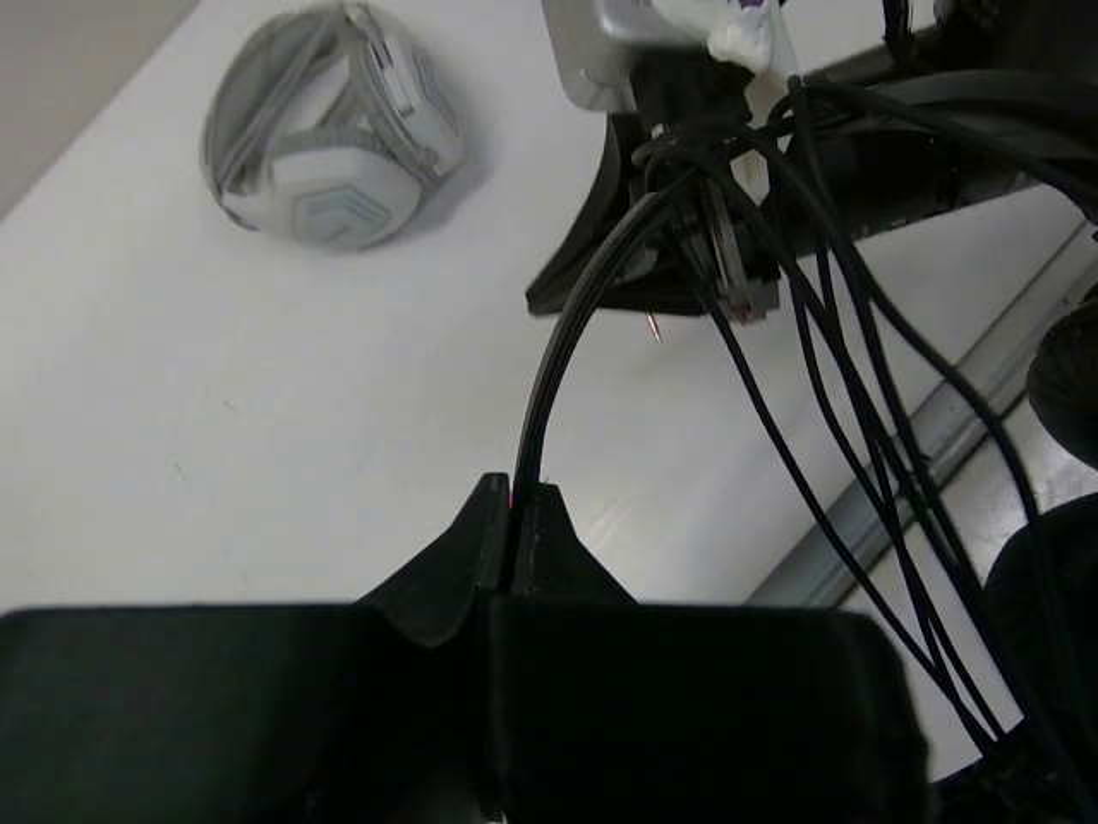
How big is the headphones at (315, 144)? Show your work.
Real span ≈ 18.1 cm
Edge pixels: (244, 225), (410, 37)
Span in pixels = √((410 - 244)² + (225 - 37)²) = 251 px
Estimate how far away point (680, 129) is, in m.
0.15
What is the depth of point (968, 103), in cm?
11.4
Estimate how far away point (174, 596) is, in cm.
50.7
